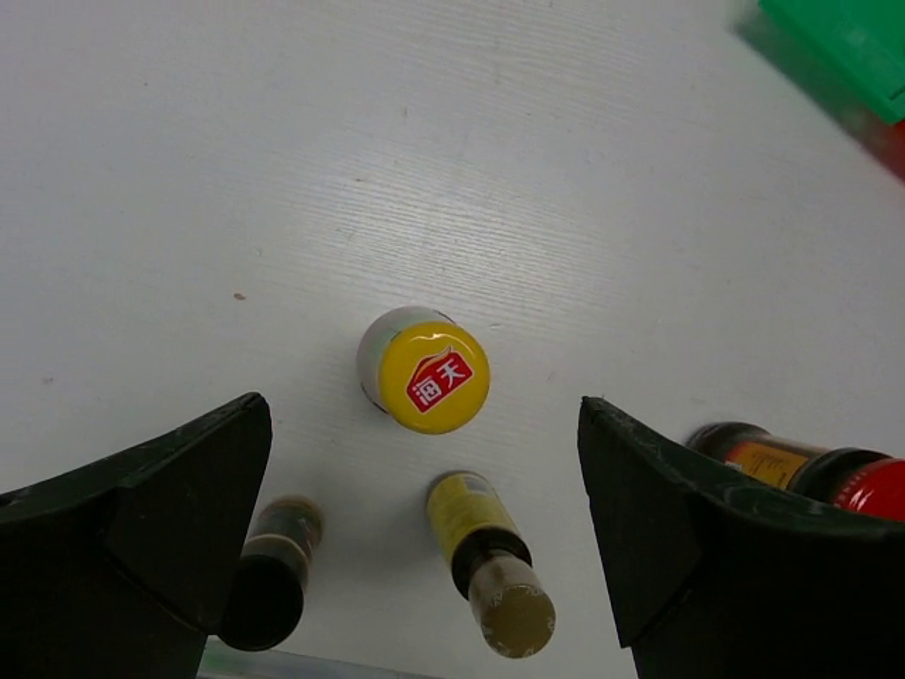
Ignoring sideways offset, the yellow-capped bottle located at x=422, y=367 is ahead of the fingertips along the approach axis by 0.5 in.
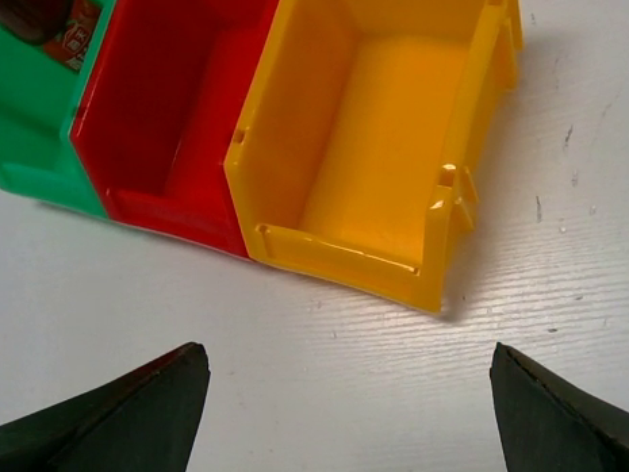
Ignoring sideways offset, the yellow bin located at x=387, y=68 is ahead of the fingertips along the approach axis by 9.7 in.
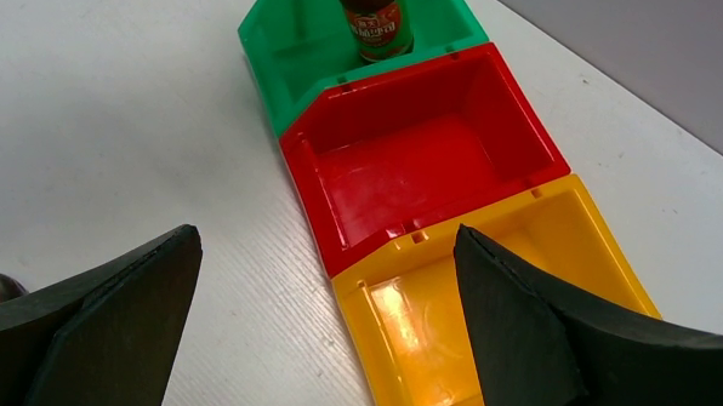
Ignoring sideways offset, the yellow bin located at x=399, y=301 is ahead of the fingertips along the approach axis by 3.0 in.
